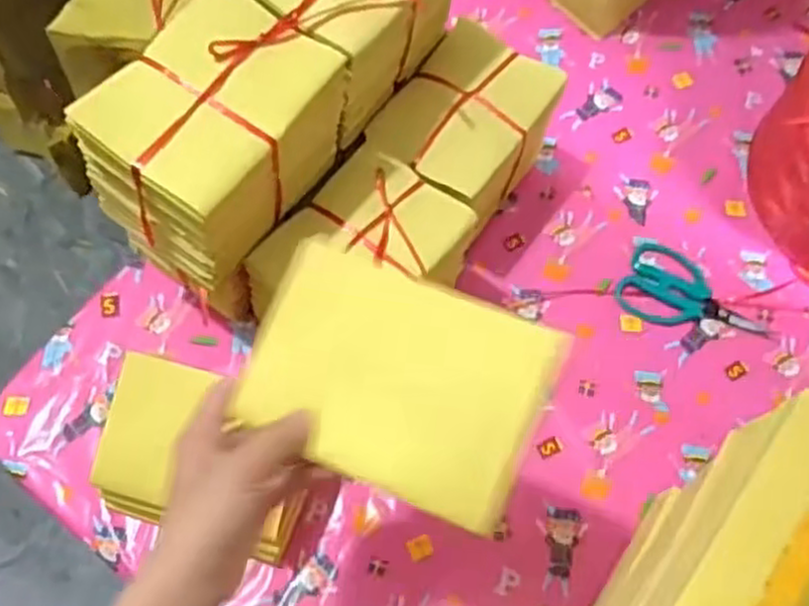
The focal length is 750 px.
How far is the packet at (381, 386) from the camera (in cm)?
42.1
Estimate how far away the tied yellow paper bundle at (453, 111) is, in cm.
74.5
